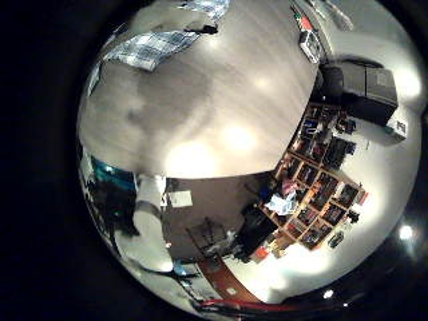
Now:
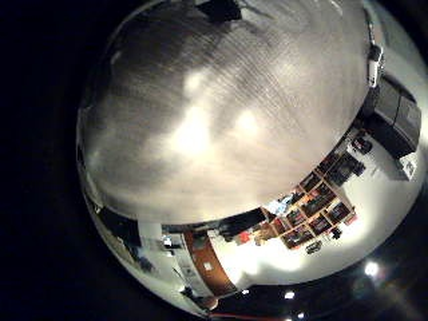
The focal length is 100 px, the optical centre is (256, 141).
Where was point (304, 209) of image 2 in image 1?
[312, 204]
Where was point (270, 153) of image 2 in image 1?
[236, 95]
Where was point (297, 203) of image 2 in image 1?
[304, 201]
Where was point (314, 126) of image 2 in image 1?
[260, 84]
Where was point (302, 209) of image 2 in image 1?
[311, 205]
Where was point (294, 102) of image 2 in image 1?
[239, 69]
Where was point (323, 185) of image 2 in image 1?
[322, 174]
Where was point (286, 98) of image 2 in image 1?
[235, 68]
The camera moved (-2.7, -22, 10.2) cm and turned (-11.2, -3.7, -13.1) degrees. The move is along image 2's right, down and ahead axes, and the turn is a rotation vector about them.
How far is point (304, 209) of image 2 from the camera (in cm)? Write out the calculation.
Same point in image 1: (312, 204)
Lens distortion: too large to triangulate
Depth by eye ≈ 157.6 cm
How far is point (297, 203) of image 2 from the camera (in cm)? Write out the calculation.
Same point in image 1: (304, 201)
Lens distortion: too large to triangulate
Depth by eye ≈ 162.9 cm
